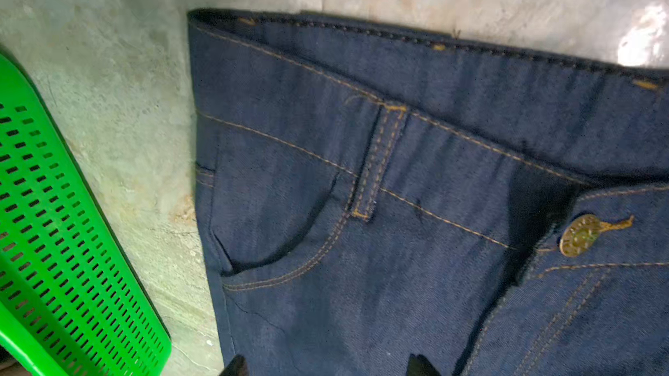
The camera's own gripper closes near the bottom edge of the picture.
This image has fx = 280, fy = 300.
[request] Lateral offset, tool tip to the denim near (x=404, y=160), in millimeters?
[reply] Right: 41 millimeters
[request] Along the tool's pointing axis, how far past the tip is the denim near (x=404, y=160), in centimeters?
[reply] ~7.2 centimeters
